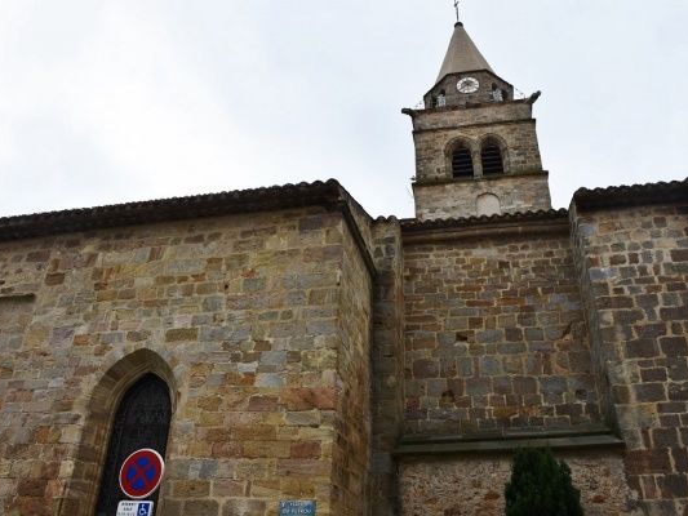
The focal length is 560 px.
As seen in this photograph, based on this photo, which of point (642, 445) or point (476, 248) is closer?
point (642, 445)

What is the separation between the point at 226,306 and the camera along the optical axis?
6.48 m

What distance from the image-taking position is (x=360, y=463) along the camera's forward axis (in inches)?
252

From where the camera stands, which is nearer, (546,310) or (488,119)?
(546,310)

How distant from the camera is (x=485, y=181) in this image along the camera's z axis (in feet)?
49.2

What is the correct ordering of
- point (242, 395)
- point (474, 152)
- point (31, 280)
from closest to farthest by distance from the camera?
point (242, 395) → point (31, 280) → point (474, 152)

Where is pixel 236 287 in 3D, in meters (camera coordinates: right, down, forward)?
(-1.25, 0.34, 6.60)

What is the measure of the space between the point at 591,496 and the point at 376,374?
2855 mm

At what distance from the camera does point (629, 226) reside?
7587 mm

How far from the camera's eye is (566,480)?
18.6 ft

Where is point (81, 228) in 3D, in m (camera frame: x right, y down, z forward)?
(-3.52, -0.39, 7.63)

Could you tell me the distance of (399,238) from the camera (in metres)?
8.71

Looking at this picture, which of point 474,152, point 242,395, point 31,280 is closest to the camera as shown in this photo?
point 242,395

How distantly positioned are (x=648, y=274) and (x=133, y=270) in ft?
21.6

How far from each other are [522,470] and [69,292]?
5.75 metres

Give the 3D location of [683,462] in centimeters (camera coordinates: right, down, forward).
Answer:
(371, 223, 604)

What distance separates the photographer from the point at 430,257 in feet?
29.1

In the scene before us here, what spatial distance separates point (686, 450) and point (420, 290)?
3.96m

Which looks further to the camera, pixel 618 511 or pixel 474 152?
pixel 474 152

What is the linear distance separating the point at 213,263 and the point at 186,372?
138 centimetres

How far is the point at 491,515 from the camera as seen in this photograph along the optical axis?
21.0 feet

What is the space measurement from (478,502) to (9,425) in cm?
540

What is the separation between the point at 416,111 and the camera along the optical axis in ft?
56.2
